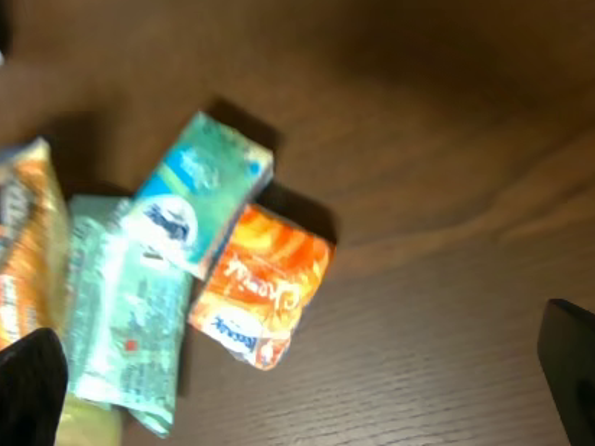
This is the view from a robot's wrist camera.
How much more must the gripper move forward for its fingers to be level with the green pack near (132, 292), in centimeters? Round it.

13 centimeters

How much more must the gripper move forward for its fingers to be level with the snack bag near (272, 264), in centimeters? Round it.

13 centimeters

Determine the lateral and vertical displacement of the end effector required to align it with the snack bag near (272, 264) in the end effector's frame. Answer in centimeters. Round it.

1 centimeter to the left, 6 centimeters down

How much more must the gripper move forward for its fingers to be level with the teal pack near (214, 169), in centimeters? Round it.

15 centimeters

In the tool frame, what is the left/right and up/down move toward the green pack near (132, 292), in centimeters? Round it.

8 centimeters to the left, 9 centimeters down

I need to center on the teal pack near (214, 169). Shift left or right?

Left

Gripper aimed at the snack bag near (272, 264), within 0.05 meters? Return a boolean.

False

